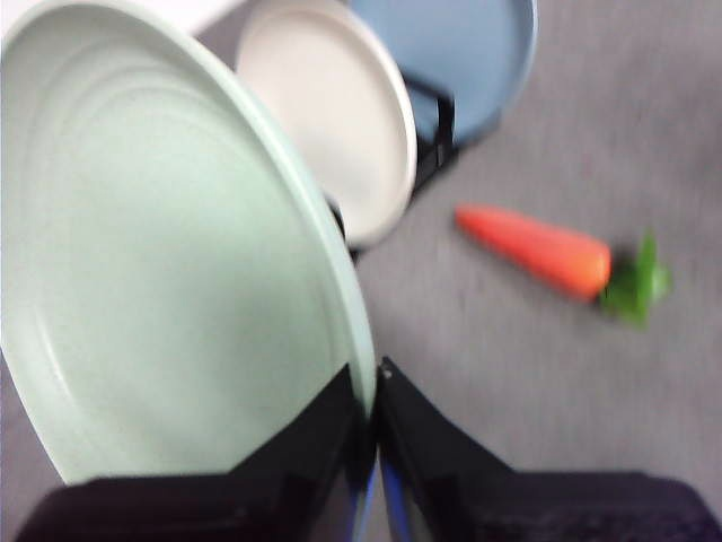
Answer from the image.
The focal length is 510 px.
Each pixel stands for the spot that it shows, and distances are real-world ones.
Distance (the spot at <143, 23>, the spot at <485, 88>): 37 centimetres
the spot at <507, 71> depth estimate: 43 centimetres
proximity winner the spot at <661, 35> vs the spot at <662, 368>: the spot at <662, 368>
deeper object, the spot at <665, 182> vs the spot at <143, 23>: the spot at <665, 182>
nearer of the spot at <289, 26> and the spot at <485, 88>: the spot at <289, 26>
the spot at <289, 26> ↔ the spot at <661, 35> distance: 41 centimetres
